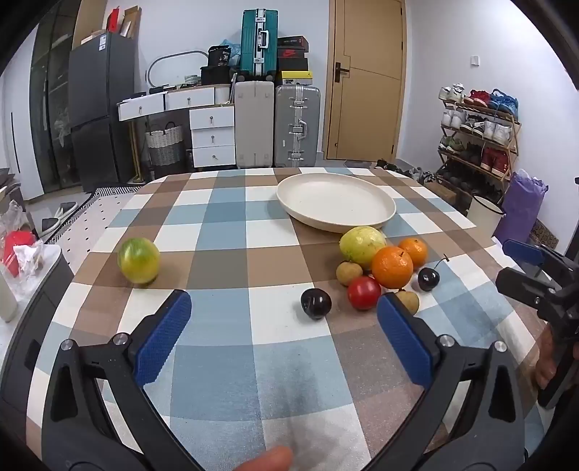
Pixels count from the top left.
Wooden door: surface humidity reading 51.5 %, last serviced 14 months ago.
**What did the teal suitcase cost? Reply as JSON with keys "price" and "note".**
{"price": null, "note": "can't tell the price from a photo"}

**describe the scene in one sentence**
A robot's black and blue gripper reaches over a table with a checked cloth, holding assorted fruit and a white bowl, in a room with suitcases, drawers and a shoe rack behind.

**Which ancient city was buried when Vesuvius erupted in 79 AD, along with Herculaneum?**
Pompeii was buried in that eruption.

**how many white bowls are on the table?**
There is one white bowl on the table.

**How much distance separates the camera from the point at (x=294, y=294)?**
about 26 centimeters

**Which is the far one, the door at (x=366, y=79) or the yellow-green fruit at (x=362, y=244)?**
the door

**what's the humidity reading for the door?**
51.5 %

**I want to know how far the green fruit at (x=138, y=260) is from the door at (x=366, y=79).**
about 295 centimeters

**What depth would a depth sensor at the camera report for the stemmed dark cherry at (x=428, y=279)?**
about 24 centimeters

